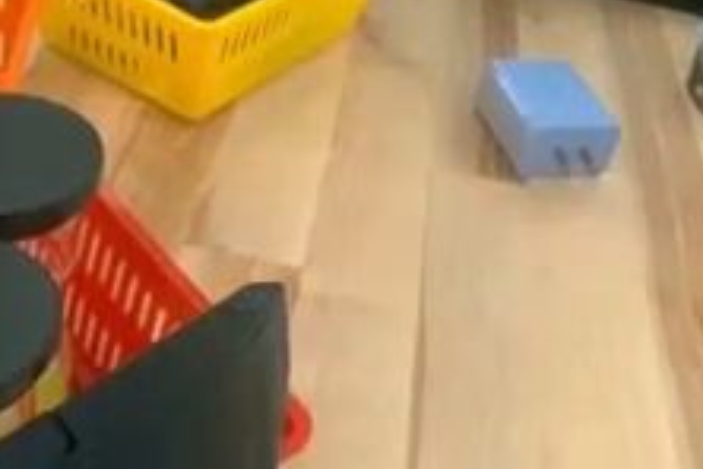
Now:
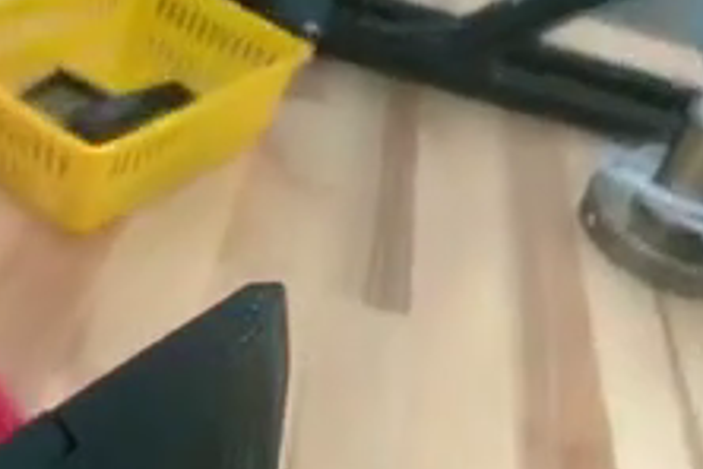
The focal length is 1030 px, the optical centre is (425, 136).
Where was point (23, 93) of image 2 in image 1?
out of view
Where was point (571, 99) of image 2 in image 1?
out of view
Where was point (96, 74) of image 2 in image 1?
out of view
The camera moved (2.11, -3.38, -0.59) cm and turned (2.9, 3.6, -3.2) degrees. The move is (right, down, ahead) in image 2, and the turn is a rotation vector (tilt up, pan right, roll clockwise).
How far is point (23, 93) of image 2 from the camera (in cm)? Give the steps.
Match in image 1: out of view, so can't triangulate
Depth: about 48.4 cm
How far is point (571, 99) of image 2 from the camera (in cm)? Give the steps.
Match in image 1: out of view, so can't triangulate
Depth: about 64.2 cm
